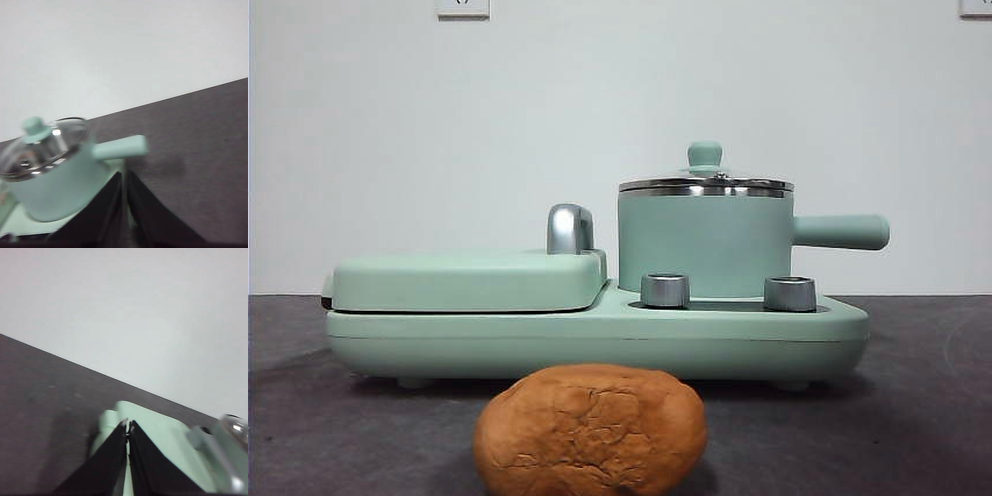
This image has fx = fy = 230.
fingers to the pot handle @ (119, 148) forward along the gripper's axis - 8.0 inches.
